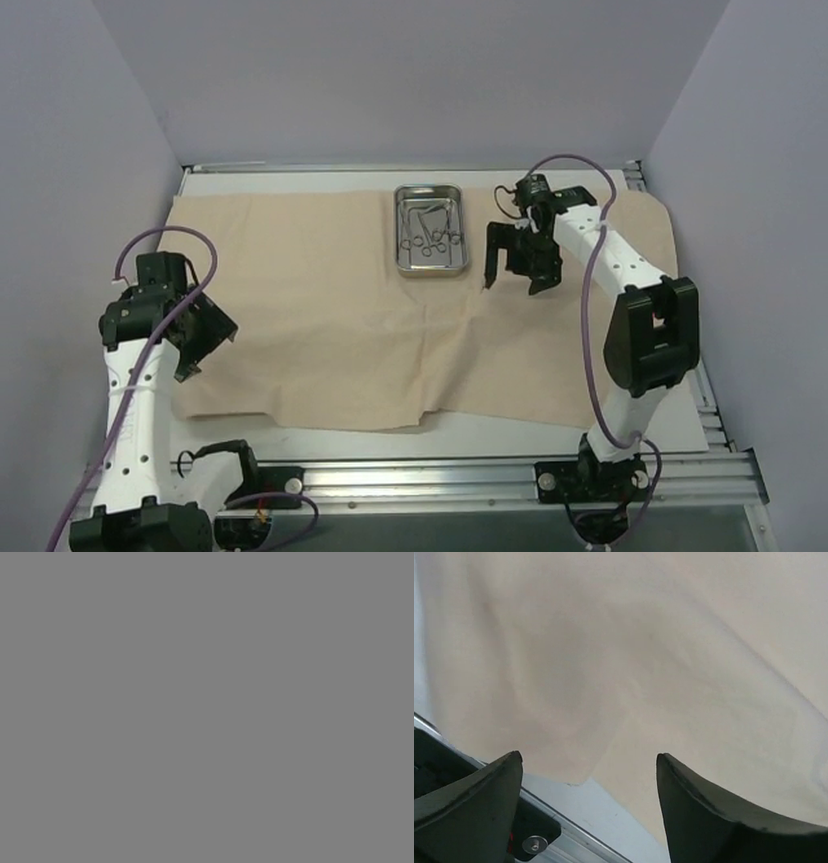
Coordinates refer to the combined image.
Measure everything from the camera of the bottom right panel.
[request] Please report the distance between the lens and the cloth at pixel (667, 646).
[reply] 29.9 cm.
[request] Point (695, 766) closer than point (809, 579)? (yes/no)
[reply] No.
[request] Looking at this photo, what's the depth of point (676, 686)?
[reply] 31.7 cm.
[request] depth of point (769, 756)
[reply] 37.5 cm.
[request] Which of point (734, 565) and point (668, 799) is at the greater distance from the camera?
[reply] Point (734, 565).
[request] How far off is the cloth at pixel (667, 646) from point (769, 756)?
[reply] 18.9 cm.
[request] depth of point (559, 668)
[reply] 29.0 cm.
